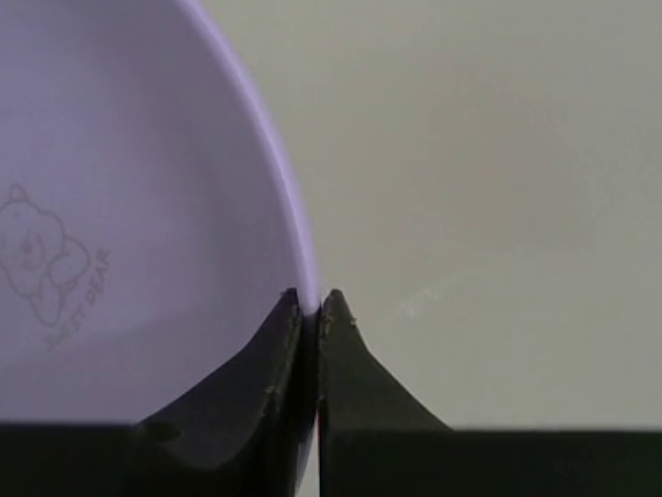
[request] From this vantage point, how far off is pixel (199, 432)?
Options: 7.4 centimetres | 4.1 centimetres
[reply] 7.4 centimetres
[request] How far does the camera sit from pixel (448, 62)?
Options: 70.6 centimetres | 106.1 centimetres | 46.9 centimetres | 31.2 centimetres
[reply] 31.2 centimetres
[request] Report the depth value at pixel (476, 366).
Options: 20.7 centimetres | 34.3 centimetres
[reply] 34.3 centimetres
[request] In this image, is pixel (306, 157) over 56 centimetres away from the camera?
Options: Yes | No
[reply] No
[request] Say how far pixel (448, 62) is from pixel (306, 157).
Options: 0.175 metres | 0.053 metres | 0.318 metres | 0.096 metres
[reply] 0.096 metres
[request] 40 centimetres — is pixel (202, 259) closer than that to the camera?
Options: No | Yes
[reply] Yes
